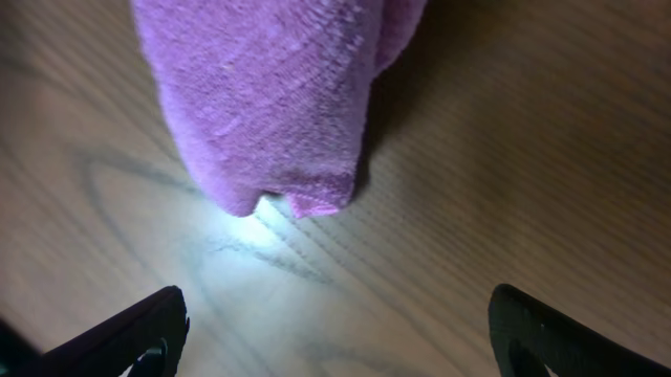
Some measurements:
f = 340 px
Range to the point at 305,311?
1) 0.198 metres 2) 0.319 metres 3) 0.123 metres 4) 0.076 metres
1
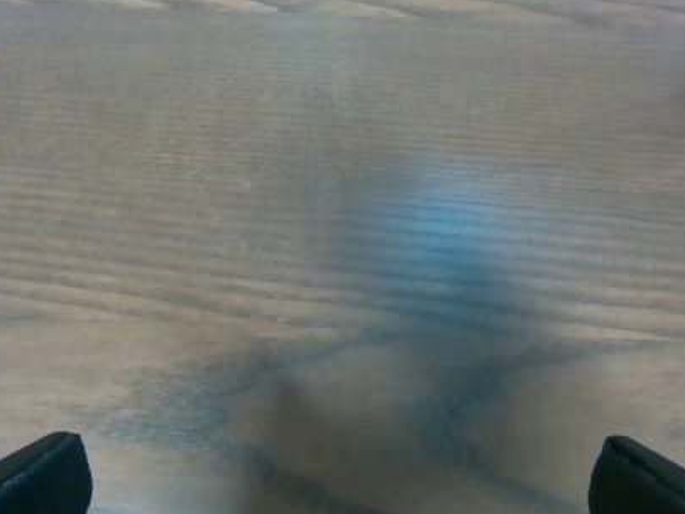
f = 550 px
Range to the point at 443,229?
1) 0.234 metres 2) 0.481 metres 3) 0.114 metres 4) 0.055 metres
1
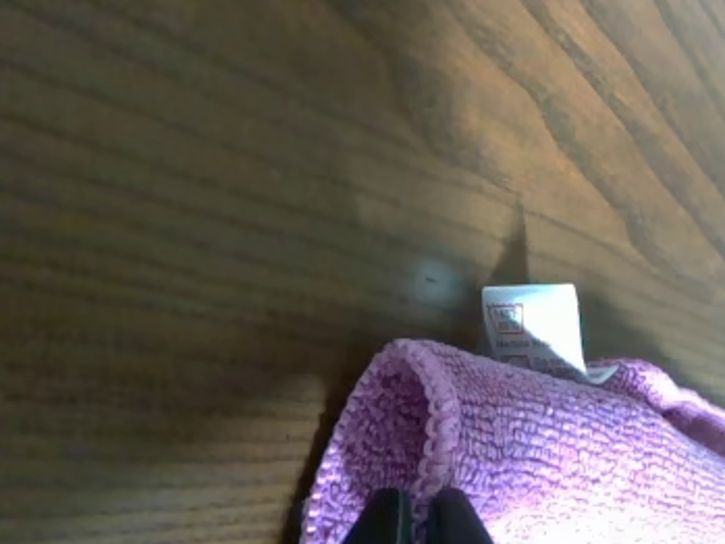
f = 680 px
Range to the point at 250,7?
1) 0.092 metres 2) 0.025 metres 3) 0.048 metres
1
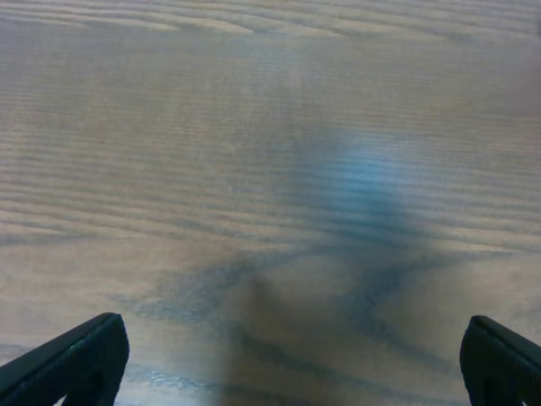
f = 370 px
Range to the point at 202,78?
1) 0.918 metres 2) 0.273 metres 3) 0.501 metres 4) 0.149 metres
2
